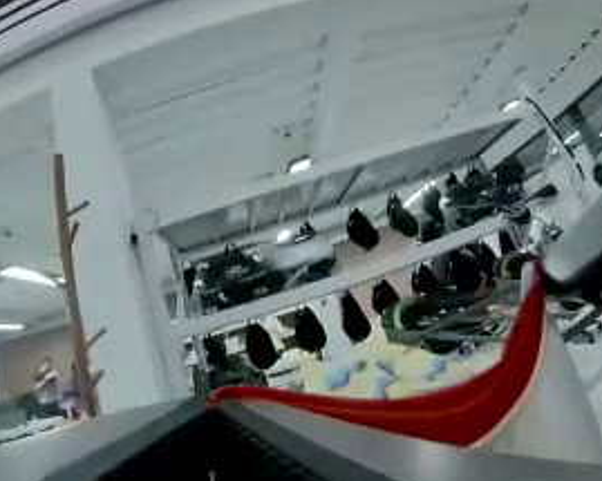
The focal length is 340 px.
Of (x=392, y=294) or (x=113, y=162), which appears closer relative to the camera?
(x=113, y=162)

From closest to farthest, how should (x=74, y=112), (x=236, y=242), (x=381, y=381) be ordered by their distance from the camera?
(x=381, y=381), (x=74, y=112), (x=236, y=242)

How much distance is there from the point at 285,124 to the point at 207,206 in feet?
6.602

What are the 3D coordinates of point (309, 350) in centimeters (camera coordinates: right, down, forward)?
(6.0, 57.8, 178.3)

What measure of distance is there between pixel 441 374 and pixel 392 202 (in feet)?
4.988

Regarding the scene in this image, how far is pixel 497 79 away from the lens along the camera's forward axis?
3566 millimetres

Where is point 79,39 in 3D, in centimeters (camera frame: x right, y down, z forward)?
(-111.2, -109.0, 135.3)

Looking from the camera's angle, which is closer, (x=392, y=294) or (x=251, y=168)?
(x=392, y=294)

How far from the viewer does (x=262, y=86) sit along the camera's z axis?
242.6 centimetres

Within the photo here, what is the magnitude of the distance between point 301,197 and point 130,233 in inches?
32.96

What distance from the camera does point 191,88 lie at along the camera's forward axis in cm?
213.5

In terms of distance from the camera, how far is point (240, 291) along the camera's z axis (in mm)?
1271

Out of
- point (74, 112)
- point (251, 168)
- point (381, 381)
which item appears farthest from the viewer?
point (251, 168)

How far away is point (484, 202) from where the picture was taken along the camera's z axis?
60.86 inches

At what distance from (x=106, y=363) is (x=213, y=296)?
0.474 meters

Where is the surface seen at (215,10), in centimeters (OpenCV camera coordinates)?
(-36.9, -116.1, 145.1)

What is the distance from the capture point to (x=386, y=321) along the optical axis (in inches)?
58.74

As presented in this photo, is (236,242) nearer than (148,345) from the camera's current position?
No

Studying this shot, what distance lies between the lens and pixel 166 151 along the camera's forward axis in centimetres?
270.8

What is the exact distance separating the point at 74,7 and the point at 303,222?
69.42 inches

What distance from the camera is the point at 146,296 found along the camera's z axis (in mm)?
1171

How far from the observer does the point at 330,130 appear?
3109 millimetres

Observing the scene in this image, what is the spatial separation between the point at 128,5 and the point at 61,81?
55.0 cm
